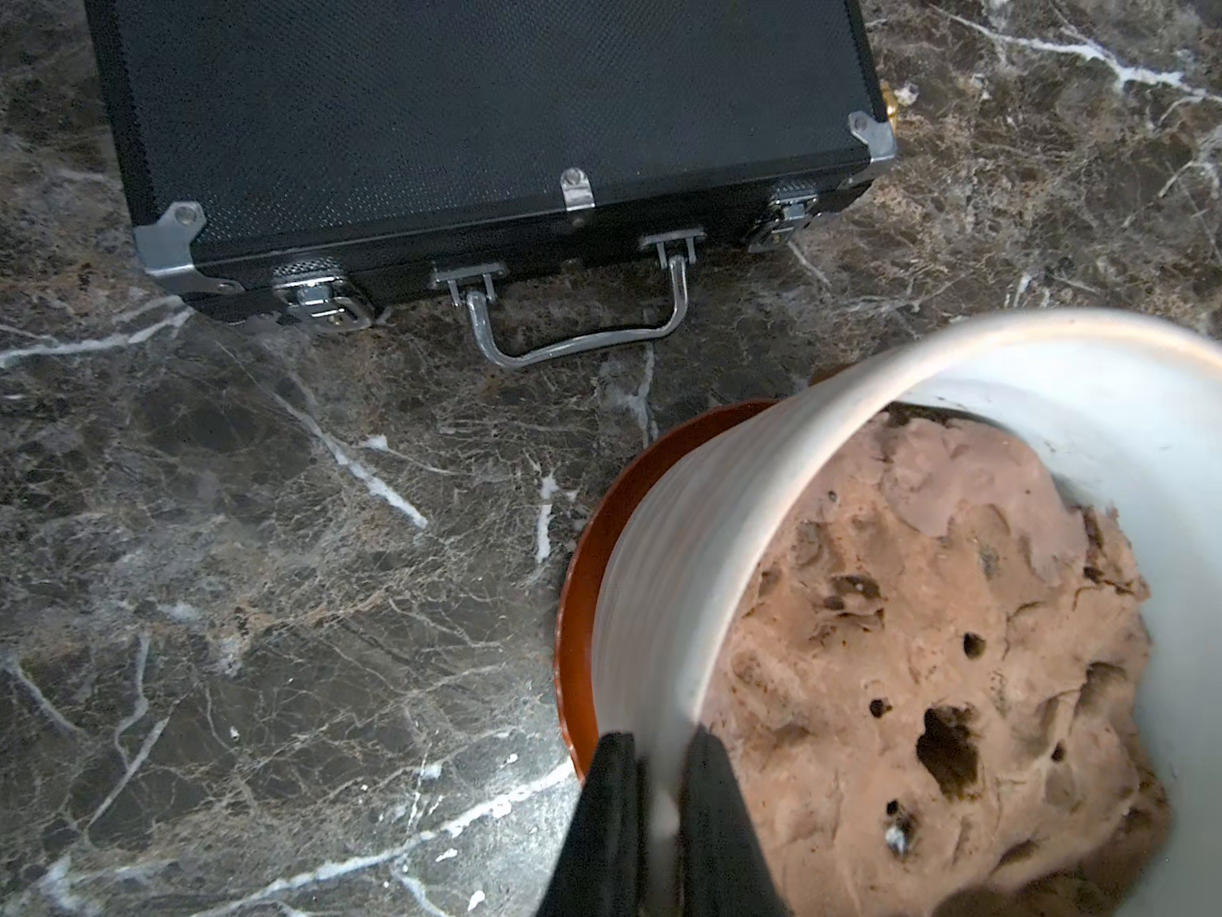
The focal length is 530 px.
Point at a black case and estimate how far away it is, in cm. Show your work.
Position in the image: (356, 149)
Opposite edges: (119, 163), (887, 163)
Size in the image = 887 − 119 = 768 px
True size ≈ 29.3 cm
Distance = focal length × true size ÷ size in the image = 530 × 29.3 ÷ 768 = 20.2 cm
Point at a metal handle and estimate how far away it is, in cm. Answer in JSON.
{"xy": [603, 339], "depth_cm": 25.8}
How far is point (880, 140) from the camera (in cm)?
23.8
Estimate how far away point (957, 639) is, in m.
0.140
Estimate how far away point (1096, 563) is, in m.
0.151
